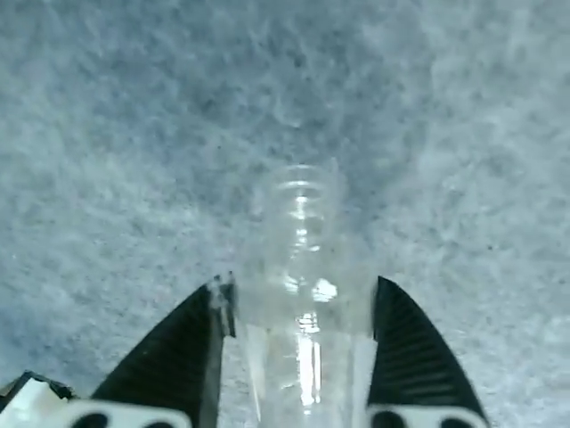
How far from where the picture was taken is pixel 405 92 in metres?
0.102

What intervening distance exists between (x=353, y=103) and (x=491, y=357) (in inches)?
4.20

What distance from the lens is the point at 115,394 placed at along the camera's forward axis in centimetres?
7.5

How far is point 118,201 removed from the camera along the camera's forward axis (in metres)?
0.137

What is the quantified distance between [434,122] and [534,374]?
10.6cm

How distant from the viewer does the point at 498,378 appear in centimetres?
15.2

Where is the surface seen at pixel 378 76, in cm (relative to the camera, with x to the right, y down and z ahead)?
(2.1, -3.5, 10.1)

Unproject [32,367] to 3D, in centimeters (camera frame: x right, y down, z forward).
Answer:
(-13.4, 7.8, 20.5)

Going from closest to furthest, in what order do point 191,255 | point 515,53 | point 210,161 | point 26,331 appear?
point 515,53 → point 210,161 → point 191,255 → point 26,331

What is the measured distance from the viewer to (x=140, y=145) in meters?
0.124

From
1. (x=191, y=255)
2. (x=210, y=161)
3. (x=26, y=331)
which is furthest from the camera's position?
(x=26, y=331)

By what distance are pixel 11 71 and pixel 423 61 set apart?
0.117 metres

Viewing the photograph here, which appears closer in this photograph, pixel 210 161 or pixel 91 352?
pixel 210 161

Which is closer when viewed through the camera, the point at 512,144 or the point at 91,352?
the point at 512,144

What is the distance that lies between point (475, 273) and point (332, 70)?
7.7 cm

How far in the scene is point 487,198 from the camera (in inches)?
4.48

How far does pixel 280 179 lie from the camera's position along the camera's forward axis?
120 millimetres

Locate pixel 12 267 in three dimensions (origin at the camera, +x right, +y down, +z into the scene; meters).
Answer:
(-0.117, 0.022, 0.166)

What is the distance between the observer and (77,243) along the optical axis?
0.152m

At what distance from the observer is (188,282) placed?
0.503 ft

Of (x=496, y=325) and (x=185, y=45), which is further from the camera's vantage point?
(x=496, y=325)

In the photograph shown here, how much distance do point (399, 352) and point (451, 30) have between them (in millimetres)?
74

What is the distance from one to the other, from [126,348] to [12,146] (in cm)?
9.8
